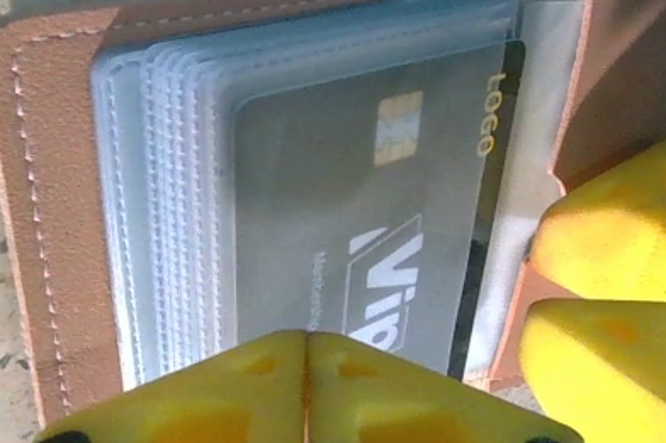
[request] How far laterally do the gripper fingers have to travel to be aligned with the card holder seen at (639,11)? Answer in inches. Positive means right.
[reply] 2.4
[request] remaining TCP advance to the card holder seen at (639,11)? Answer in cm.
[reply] 5.2
